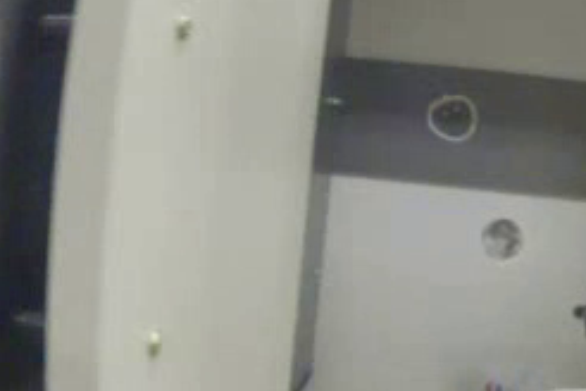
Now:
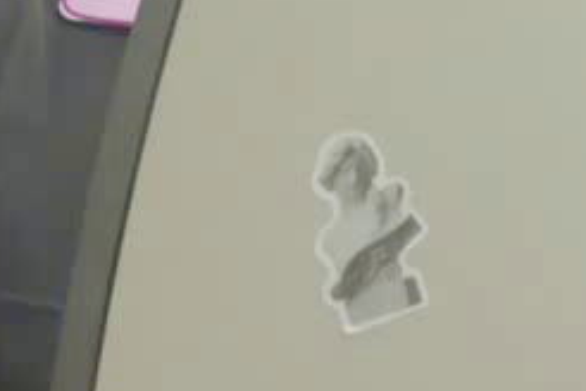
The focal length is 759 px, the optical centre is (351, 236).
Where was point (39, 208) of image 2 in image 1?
hidden
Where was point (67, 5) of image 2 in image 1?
out of view
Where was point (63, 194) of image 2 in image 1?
hidden
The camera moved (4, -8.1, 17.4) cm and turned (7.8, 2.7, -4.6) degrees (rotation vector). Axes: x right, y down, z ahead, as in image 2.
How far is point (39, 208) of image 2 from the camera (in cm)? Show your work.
Match in image 1: hidden, so can't triangulate
Depth by eye: about 92.6 cm
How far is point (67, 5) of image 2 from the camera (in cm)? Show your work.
Match in image 1: out of view, so can't triangulate
Depth by eye: about 95.9 cm
